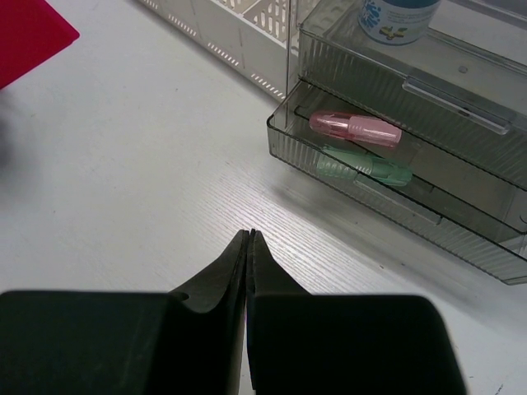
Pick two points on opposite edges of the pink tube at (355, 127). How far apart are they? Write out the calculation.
Actual span ≈ 2.4 cm
Edge pixels: (353, 141), (357, 116)
Span in pixels = √((357 − 353)² + (141 − 116)²) = 25 px
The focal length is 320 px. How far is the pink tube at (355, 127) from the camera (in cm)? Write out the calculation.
Distance = focal length × actual span / span in pixels = 320 × 2.4 / 25 = 30.7 cm
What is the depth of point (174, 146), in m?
0.39
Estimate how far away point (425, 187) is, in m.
0.30
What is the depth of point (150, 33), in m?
0.45
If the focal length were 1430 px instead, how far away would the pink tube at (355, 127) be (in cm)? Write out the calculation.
Distance = focal length × actual span / span in pixels = 1430 × 2.4 / 25 = 137.3 cm
